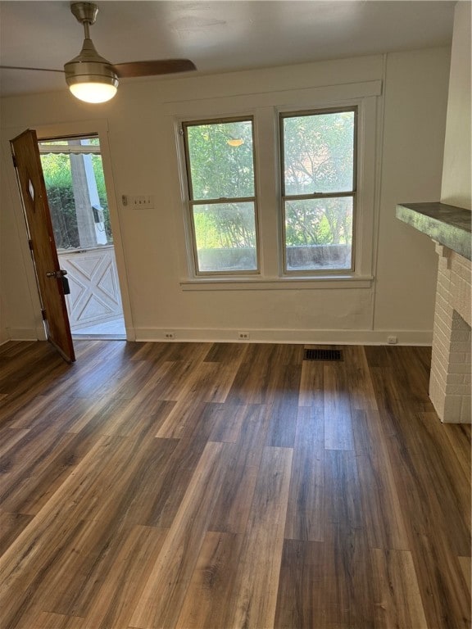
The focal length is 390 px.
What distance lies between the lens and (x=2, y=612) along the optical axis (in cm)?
156

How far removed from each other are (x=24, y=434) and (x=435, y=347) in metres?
2.95

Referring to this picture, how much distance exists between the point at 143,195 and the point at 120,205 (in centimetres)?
27

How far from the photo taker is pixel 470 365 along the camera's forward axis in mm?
2418

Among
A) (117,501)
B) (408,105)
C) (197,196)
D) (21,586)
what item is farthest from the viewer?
(197,196)

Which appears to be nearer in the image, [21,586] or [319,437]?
[21,586]

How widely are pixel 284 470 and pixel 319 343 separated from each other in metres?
1.92

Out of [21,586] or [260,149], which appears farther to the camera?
[260,149]

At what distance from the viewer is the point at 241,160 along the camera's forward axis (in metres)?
3.73

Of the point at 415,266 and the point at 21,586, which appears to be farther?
the point at 415,266

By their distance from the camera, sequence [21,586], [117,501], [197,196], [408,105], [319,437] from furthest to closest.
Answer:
[197,196] > [408,105] > [319,437] > [117,501] > [21,586]

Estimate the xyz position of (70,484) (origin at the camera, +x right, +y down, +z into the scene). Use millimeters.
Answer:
(-944, 972, 2234)

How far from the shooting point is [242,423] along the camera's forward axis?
8.95 ft

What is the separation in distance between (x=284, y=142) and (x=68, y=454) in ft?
10.3

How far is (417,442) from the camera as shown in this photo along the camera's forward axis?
7.84 feet

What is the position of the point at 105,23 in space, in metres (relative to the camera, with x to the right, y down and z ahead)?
(-0.78, -1.74, 2.33)

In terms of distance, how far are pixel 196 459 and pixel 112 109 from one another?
3301 mm

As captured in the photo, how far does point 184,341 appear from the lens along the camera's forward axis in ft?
14.1

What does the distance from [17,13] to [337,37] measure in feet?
6.66

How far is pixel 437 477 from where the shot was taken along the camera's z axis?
2100 millimetres

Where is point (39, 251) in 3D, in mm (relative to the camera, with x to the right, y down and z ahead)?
(-2021, -654, 4023)

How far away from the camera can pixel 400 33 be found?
2771 millimetres

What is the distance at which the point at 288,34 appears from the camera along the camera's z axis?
2.65 metres
